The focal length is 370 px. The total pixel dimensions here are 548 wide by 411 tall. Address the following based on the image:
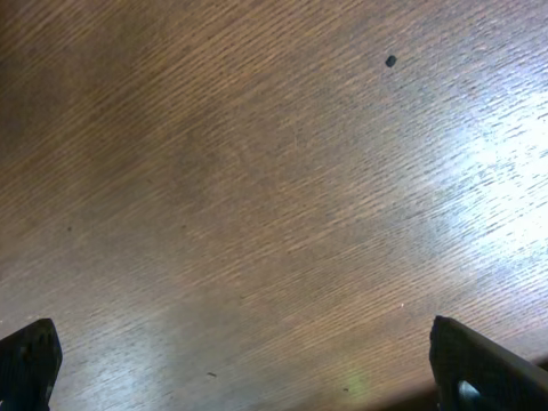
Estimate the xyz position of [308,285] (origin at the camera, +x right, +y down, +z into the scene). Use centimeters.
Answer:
(1.8, 4.3, 20.3)

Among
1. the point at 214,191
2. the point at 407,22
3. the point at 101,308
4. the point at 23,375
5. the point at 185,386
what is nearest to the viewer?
the point at 23,375

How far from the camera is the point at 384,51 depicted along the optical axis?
164mm

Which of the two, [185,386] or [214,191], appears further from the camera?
[185,386]

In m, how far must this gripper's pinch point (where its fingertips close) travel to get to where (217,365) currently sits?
0.145

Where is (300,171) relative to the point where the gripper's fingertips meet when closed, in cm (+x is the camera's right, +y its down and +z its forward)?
(2.2, -5.1, 8.7)

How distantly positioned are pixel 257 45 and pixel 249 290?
125 mm

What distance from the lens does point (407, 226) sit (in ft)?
0.629

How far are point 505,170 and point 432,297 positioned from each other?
7.3cm

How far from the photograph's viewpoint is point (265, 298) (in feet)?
0.677

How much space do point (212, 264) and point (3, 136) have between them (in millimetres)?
125

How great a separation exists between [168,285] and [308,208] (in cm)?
8.9

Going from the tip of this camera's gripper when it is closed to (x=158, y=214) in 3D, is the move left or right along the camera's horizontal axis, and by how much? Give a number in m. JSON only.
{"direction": "left", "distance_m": 0.051}

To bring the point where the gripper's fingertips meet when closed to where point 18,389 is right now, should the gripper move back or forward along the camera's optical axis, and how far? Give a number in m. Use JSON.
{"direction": "back", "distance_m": 0.017}

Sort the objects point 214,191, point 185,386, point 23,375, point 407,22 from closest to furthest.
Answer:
point 23,375, point 407,22, point 214,191, point 185,386

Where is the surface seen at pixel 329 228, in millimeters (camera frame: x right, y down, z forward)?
(27, 12, 192)

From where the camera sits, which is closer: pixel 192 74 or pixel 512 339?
pixel 192 74

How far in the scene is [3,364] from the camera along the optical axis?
0.232 ft

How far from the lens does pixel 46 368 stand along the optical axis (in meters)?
0.086

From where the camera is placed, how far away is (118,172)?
18.0 centimetres

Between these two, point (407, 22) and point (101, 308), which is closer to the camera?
point (407, 22)

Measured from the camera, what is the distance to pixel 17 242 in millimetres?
193

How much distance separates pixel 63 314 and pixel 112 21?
166mm

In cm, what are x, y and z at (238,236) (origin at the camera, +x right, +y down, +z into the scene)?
(-1.9, 1.6, 19.3)

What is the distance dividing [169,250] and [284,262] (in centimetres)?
6.2

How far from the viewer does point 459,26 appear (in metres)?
0.161

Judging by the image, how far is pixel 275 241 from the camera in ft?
0.637
